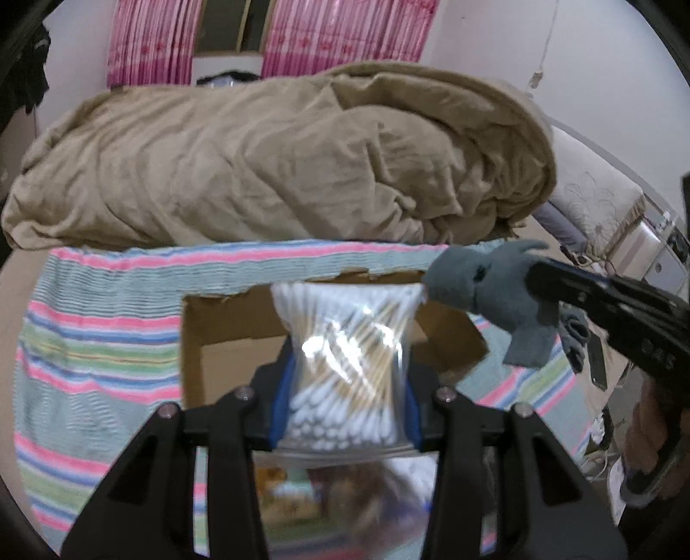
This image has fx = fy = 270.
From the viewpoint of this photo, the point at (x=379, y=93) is 391 millimetres away.
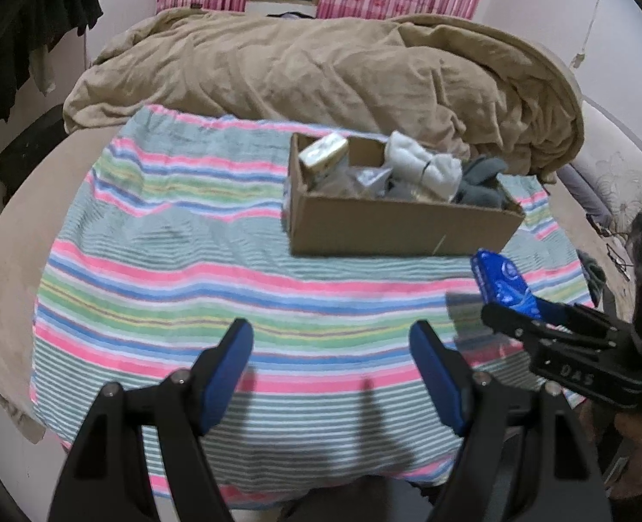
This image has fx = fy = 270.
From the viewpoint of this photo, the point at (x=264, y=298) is 196 millimetres away.
